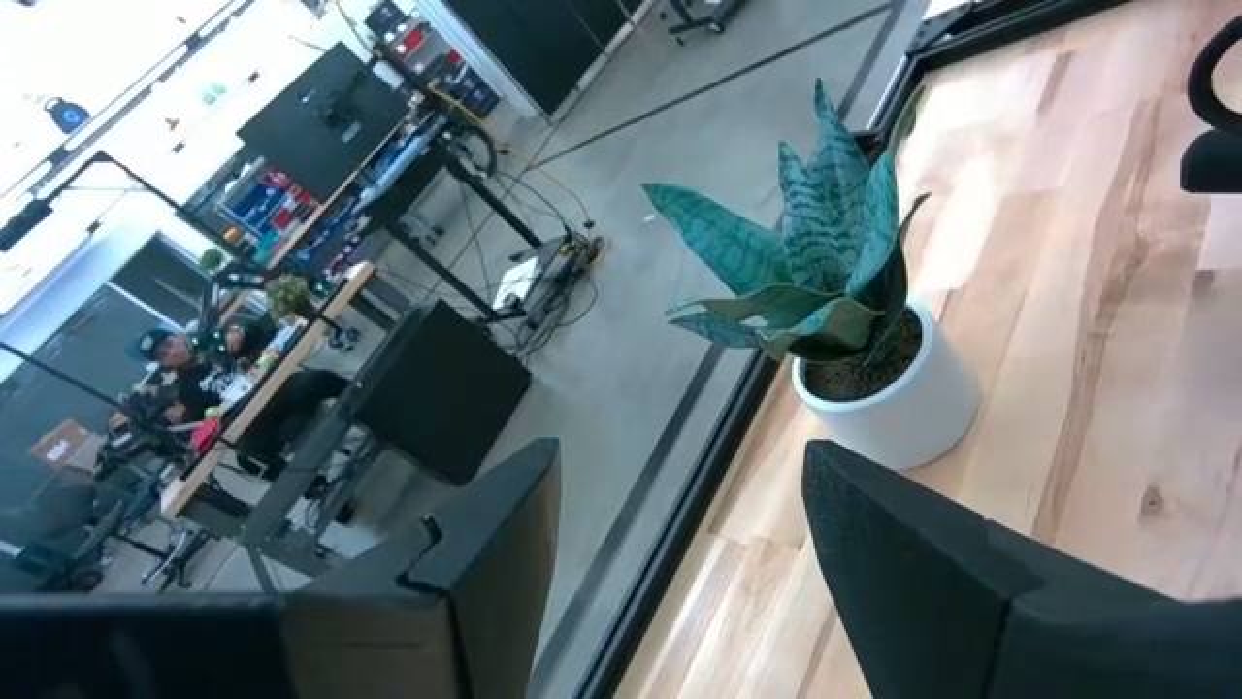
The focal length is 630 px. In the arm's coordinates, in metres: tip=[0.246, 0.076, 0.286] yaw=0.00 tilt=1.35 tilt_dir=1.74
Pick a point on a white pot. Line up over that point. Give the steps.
White pot: at (903, 426)
Where the gripper would land: below the image
Error right in the image ≈ 0.022 m
Error up in the image ≈ 0.214 m
Image right, in the arm's axes = (cos(yaw), sin(yaw)) = (cos(0.00), sin(0.00)) = (1.000, 0.000)
Image up, in the arm's axes = (-sin(yaw), cos(yaw)) = (0.000, 1.000)
Move = error right × image right + error up × image up = 0.022 × (1.000, 0.000) + 0.214 × (0.000, 1.000) = (0.022, 0.214) m
Target = tip + move = (0.246, 0.076) + (0.022, 0.214) = (0.268, 0.290) m
Length of the move = √(0.022² + 0.214²) = 0.215 m
Lined up before the move (within 0.02 m)? 0.215 ≥ 0.02, so no
